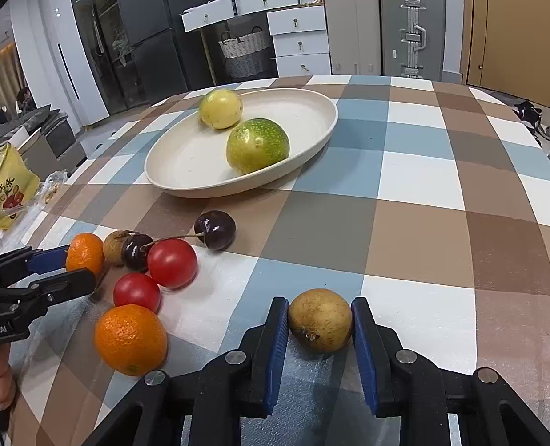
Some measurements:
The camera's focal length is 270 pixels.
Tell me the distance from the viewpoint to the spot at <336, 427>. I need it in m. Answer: Around 0.100 meters
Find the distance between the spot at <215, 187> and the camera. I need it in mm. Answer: Around 205 millimeters
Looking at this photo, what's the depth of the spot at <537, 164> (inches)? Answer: Around 7.3 inches
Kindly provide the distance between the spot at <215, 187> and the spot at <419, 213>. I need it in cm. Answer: Around 15.3 centimeters
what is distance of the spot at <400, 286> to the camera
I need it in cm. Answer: Around 14.4 centimeters
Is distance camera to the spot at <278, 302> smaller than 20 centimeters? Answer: Yes
